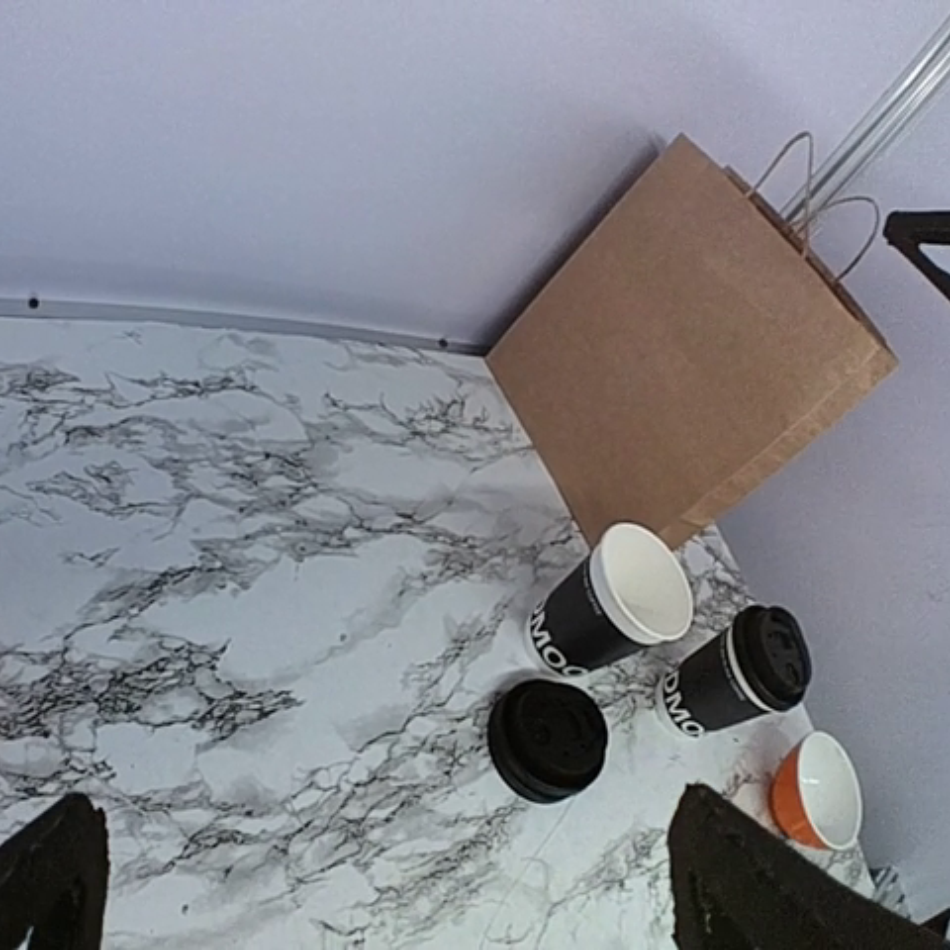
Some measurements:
(1) If you walked around to the far side and faced the camera, would the black cup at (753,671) be on your left or right relative to the black lid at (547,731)?
Solution: Left
(2) Between the claim that the black lid is further left than the black cup and the claim that the black cup is further left than the black lid, which is mistaken, the second claim or the first claim?
Solution: The second claim
